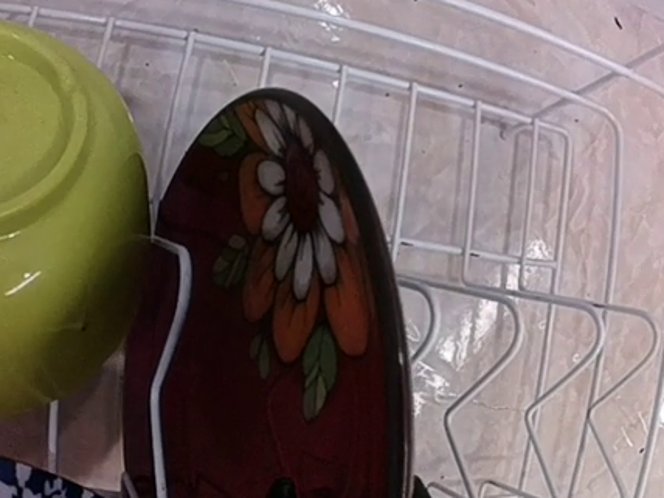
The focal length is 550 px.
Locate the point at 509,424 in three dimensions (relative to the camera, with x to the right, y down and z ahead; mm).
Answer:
(86, 86, 248)

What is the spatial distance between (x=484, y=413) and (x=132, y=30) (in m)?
0.230

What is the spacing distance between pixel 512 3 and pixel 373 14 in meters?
0.079

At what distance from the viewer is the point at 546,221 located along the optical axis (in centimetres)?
25.3

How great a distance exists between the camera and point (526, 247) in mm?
249

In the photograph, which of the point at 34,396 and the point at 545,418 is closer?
the point at 34,396

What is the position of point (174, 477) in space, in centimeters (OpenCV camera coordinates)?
(-4.4, 6.3, 13.9)

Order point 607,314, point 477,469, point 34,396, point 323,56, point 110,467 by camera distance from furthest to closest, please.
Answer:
point 607,314 > point 477,469 > point 323,56 > point 110,467 > point 34,396

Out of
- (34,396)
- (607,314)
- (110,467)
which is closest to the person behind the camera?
(34,396)

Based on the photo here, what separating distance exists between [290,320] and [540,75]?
0.209m

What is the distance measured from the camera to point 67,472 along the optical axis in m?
0.194

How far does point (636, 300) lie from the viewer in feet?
0.890

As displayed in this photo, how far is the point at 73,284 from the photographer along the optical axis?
110mm

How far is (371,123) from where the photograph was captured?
22.8 cm

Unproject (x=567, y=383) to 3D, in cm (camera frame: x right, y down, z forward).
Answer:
(12.0, 7.0, 25.8)

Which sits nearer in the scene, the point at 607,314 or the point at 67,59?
the point at 67,59

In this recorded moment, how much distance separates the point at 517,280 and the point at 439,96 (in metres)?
0.094

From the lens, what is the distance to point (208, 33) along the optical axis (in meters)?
0.209

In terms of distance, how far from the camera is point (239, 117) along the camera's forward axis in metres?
0.134

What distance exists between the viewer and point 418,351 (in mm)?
234

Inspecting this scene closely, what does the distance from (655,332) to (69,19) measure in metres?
0.332

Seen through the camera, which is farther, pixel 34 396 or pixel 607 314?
pixel 607 314

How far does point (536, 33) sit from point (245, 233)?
0.368ft
